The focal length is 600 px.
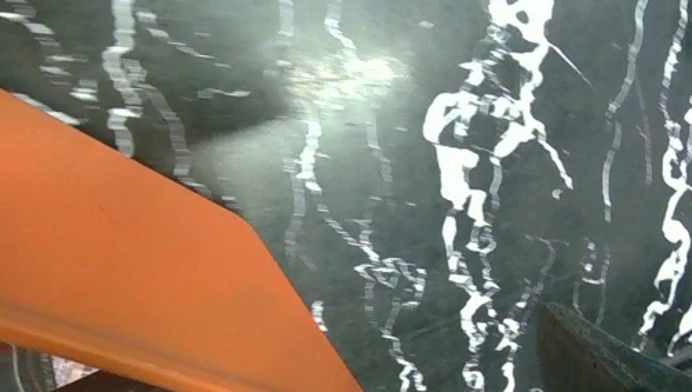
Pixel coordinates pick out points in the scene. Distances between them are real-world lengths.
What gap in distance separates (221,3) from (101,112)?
1.94 inches

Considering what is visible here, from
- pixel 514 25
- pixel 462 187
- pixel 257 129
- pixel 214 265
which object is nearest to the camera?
pixel 214 265

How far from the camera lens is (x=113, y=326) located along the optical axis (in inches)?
3.88

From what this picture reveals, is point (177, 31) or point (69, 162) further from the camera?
point (177, 31)

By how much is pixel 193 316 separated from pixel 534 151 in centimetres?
18.8

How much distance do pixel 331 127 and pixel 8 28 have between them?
0.10 meters

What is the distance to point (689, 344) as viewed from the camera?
1.258 feet

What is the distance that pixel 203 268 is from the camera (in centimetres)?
14.8

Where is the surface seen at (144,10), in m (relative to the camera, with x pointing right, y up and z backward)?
(-0.058, 0.054, -0.184)

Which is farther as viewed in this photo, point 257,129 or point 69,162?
point 257,129

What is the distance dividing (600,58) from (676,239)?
13.8cm

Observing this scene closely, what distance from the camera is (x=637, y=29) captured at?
0.845ft

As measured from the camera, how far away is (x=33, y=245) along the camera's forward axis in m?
0.11

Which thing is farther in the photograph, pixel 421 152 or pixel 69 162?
pixel 421 152

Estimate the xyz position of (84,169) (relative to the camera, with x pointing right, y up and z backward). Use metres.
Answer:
(-0.066, 0.007, -0.160)

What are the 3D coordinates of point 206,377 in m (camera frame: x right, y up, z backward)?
(-0.023, -0.030, -0.100)

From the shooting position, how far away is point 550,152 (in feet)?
0.87

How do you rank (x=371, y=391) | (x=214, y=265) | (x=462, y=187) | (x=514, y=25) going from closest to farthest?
(x=214, y=265), (x=514, y=25), (x=462, y=187), (x=371, y=391)

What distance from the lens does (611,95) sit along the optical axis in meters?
0.27

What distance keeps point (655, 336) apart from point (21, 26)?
370 millimetres

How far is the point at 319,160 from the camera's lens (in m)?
0.22

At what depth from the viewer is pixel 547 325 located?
13.5cm

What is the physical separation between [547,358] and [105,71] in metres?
0.15
